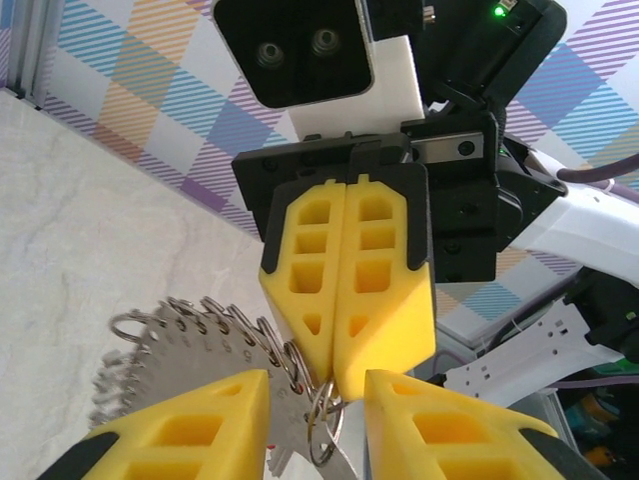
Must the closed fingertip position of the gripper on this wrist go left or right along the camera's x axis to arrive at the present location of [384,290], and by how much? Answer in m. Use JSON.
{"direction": "right", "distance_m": 0.020}

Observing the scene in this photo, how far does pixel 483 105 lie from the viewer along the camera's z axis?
205mm

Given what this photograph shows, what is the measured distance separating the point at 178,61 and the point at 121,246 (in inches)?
11.89

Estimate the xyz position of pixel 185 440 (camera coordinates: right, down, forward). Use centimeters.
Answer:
(-2.4, 3.7, 7.3)

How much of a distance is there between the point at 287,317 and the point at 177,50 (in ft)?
2.033

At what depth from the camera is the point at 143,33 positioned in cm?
59.1

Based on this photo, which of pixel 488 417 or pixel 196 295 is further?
pixel 196 295

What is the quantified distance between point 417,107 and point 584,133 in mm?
602

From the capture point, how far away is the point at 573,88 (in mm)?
564

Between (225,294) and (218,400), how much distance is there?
0.531m

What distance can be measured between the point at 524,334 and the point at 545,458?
0.472 meters

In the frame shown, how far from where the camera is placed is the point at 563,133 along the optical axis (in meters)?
0.604

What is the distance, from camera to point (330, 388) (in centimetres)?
9.9

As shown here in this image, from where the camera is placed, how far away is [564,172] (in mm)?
260

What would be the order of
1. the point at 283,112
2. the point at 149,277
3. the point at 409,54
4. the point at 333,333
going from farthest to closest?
the point at 283,112 → the point at 149,277 → the point at 409,54 → the point at 333,333

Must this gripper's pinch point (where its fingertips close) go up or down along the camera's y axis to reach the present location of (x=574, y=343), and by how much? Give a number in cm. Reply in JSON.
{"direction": "down", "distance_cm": 7.1}

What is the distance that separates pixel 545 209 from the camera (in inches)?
9.68

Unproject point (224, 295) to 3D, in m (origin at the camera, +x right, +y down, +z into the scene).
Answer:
(-0.134, 0.081, 0.587)

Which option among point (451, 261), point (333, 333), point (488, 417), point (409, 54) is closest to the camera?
point (488, 417)

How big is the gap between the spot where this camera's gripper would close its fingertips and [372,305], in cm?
2.5

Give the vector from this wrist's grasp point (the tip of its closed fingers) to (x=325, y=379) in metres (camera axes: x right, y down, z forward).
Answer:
(0.002, 0.000, 0.007)

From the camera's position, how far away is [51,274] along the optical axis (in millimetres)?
460

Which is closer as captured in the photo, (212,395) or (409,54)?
(212,395)

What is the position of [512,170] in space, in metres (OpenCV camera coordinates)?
(0.117, -0.042, 0.229)

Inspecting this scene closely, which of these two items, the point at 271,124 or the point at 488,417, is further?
the point at 271,124

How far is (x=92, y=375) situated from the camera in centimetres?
41.6

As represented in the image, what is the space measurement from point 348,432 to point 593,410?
256.5 centimetres
